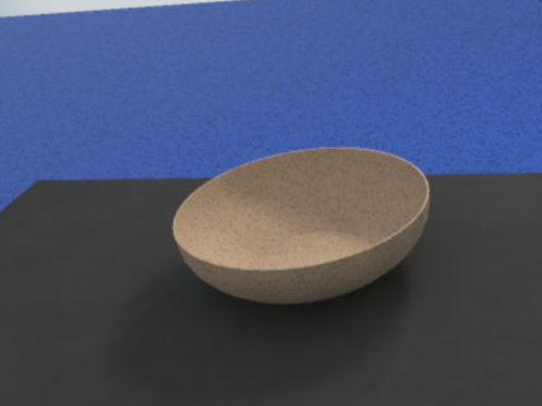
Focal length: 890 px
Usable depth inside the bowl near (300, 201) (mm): 65
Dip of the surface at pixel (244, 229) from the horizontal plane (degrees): 34
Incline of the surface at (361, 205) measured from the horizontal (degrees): 35
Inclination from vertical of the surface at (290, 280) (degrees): 8
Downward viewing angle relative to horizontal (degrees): 26
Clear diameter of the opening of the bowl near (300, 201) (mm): 228
